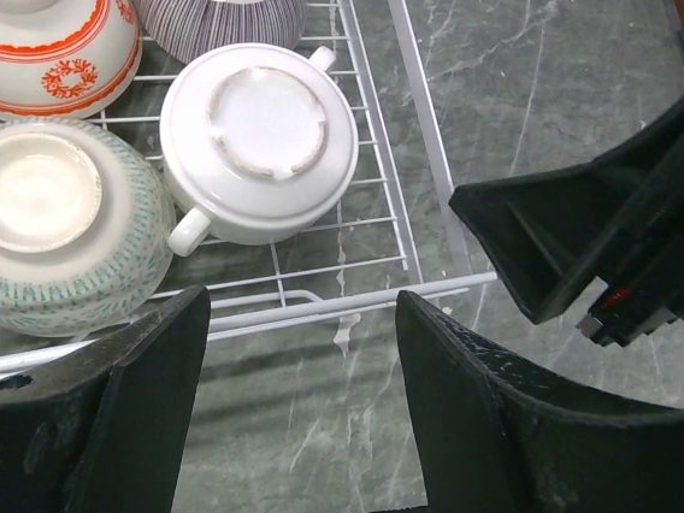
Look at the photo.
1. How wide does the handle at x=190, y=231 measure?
0.014 metres
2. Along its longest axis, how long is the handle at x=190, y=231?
0.024 metres
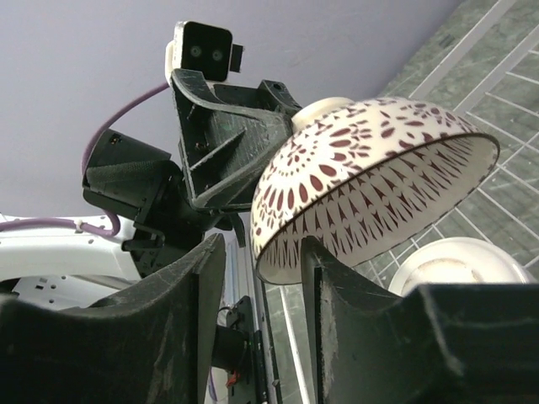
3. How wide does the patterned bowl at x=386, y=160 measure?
0.086 metres
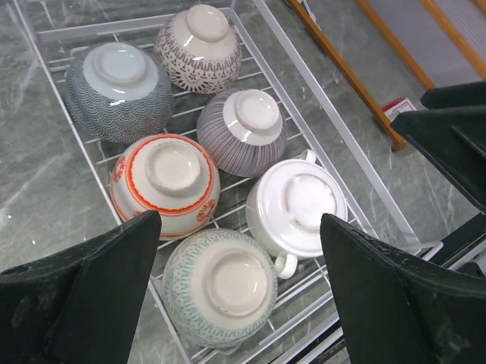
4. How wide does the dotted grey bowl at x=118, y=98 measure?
0.103 metres
